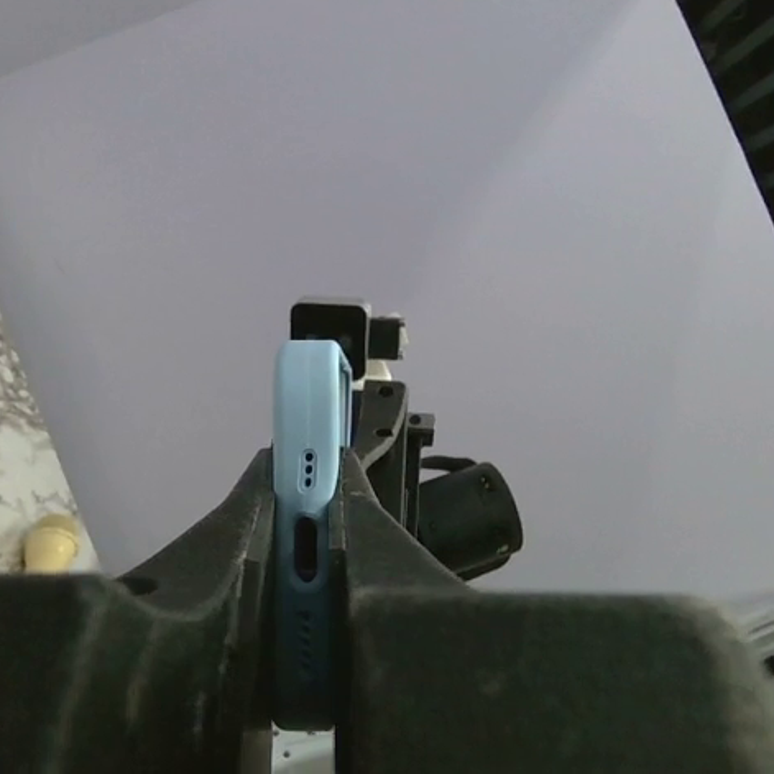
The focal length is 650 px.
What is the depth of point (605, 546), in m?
0.816
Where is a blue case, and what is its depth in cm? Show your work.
Pixel: (311, 378)
Endpoints: (303, 729), (314, 341)
Apparent size = √((314 - 303)² + (729 - 341)²) = 388 px
True size ≈ 6.6 cm
Distance from the camera = focal length · true size / apparent size = 650 · 6.6 / 388 = 11.1 cm
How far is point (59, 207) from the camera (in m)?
0.821
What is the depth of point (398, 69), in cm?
81.9
